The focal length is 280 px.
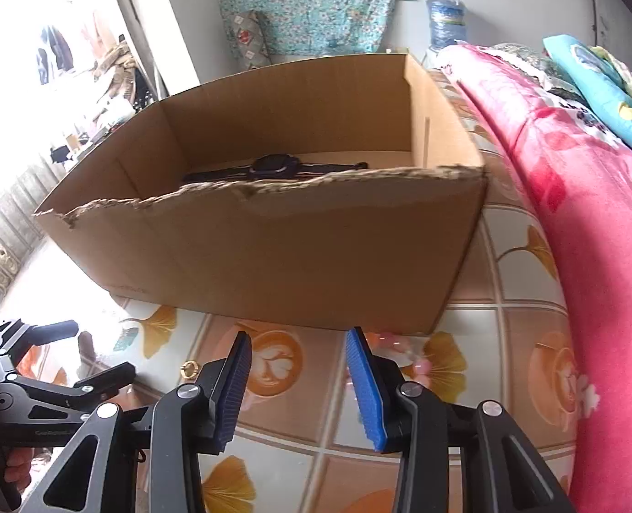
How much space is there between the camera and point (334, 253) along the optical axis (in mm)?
111

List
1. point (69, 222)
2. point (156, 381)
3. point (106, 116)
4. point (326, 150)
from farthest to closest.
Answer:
1. point (106, 116)
2. point (326, 150)
3. point (156, 381)
4. point (69, 222)

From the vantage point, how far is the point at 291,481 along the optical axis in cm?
11.2

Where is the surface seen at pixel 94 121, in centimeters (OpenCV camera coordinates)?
(-145.5, -94.3, 129.2)

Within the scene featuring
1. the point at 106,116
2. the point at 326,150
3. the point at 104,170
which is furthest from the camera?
the point at 106,116

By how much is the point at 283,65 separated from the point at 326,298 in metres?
0.238

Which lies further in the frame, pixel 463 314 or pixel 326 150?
pixel 326 150

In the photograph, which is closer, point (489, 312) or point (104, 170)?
point (489, 312)

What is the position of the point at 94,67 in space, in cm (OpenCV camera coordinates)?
(-175.9, -159.9, 135.8)

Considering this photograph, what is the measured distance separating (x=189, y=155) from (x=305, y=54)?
1.900 meters

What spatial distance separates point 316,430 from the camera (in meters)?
0.131

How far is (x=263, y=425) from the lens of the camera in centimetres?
13.6

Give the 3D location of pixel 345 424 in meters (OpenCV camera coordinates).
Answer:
(0.017, 0.089, 0.130)

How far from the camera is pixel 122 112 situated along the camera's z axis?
1.248 metres

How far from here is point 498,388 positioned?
123 millimetres

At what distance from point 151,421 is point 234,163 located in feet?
1.064

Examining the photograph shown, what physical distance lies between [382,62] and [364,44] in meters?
1.877

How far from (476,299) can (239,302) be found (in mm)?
151

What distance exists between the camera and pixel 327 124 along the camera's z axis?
281 millimetres

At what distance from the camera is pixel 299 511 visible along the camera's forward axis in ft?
0.327

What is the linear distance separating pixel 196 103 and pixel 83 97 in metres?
2.411

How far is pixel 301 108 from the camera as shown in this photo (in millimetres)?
271
